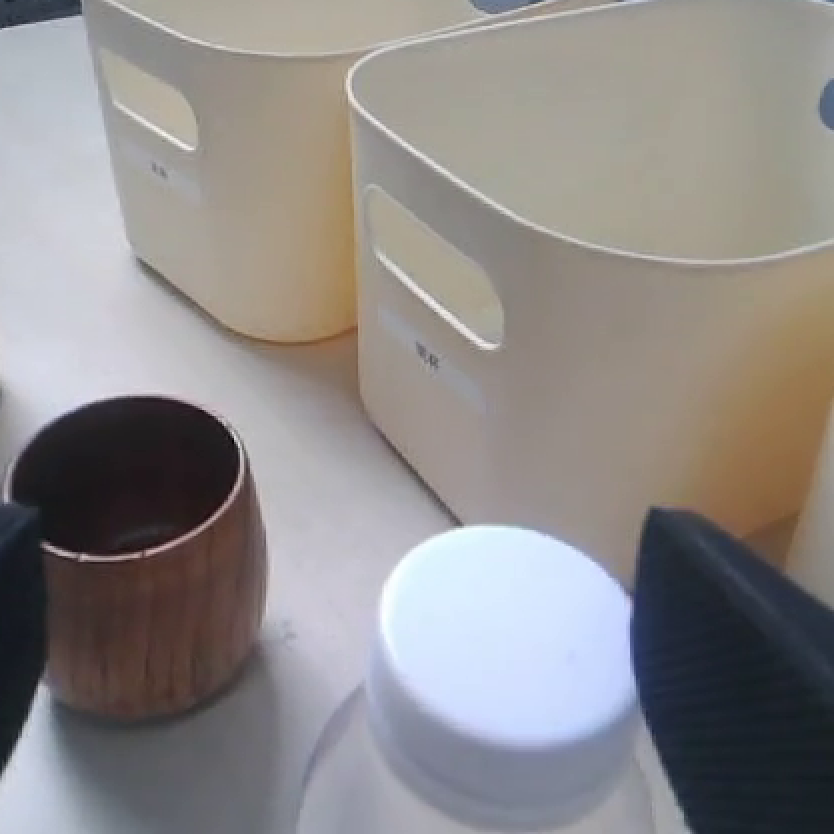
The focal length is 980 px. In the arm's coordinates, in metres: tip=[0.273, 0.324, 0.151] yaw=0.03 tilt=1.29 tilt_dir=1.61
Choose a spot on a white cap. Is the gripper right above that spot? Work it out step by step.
White cap: at (503, 699)
Spot straight below the gripper: (349, 744)
Offset right in the picture ≈ 0.020 m
Offset up in the picture ≈ -0.005 m (measured parallel to the ground, though from here the point appears above the landing spot)
Picture right, in the arm's axes = (cos(yaw), sin(yaw)) = (cos(0.03), sin(0.03)) = (1.000, 0.030)
Picture up, in the arm's axes = (-sin(yaw), cos(yaw)) = (-0.030, 1.000)
Move = offset right × picture right + offset up × picture up = 0.020 × (1.000, 0.030) + (-0.005) × (-0.030, 1.000) = (0.020, -0.004) m
New position = tip + move = (0.273, 0.324) + (0.020, -0.004) = (0.293, 0.320) m
Length of the move = √(0.020² + (-0.004)²) = 0.02040 m
Lined up (within 0.02 m)? 0.02040 ≥ 0.02, so no
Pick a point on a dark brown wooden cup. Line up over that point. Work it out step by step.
Dark brown wooden cup: at (139, 483)
Spot straight below the gripper: (349, 744)
Offset right in the picture ≈ -0.068 m
Offset up in the picture ≈ 0.144 m
Picture right, in the arm's axes = (cos(yaw), sin(yaw)) = (cos(0.03), sin(0.03)) = (1.000, 0.030)
Picture up, in the arm's axes = (-sin(yaw), cos(yaw)) = (-0.030, 1.000)
Move = offset right × picture right + offset up × picture up = -0.068 × (1.000, 0.030) + 0.144 × (-0.030, 1.000) = (-0.072, 0.142) m
New position = tip + move = (0.273, 0.324) + (-0.072, 0.142) = (0.201, 0.466) m
Length of the move = √((-0.072)² + 0.142²) = 0.159 m
Lined up to begin with (within 0.02 m)? 0.159 ≥ 0.02, so no
